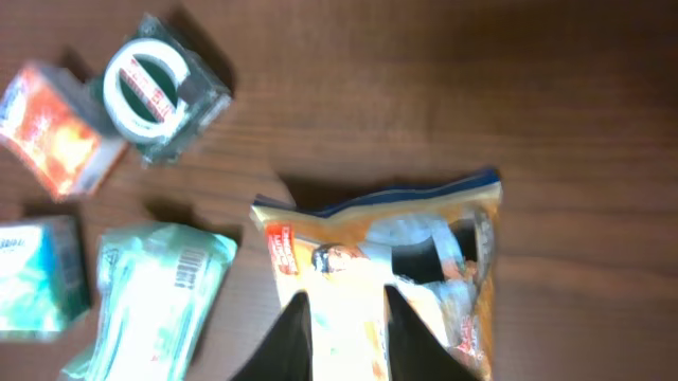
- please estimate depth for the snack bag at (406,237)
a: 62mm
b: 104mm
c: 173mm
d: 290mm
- c
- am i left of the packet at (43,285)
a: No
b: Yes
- a
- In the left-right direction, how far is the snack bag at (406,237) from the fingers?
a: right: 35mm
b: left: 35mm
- a
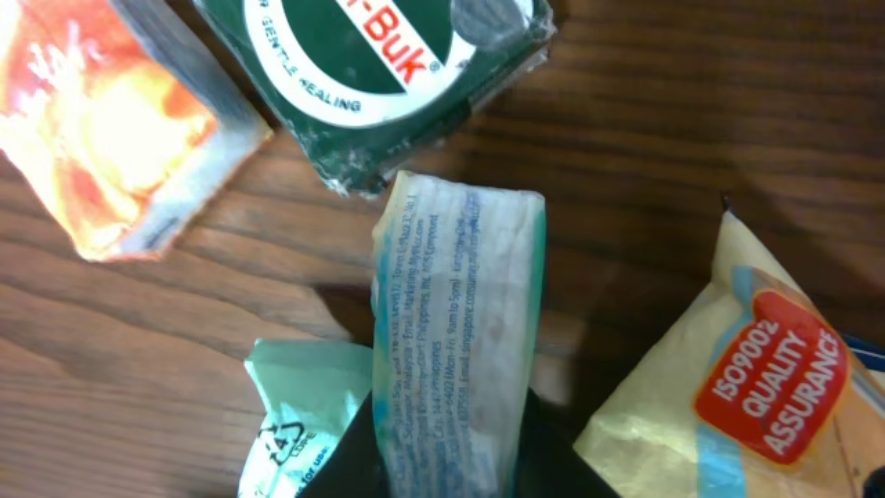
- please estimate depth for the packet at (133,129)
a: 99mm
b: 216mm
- a
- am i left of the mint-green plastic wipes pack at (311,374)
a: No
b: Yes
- a
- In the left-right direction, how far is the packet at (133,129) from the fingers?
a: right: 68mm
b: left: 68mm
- b
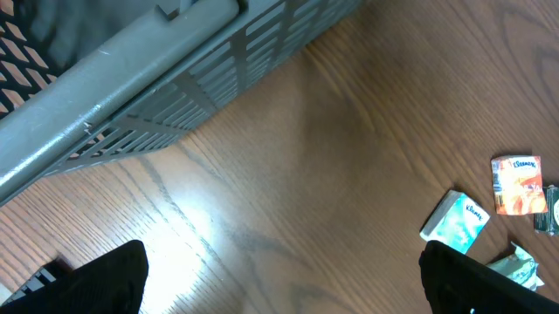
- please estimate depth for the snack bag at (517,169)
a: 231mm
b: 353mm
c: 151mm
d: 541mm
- b
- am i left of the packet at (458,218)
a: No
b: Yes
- b
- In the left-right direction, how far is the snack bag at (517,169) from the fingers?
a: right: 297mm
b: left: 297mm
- a
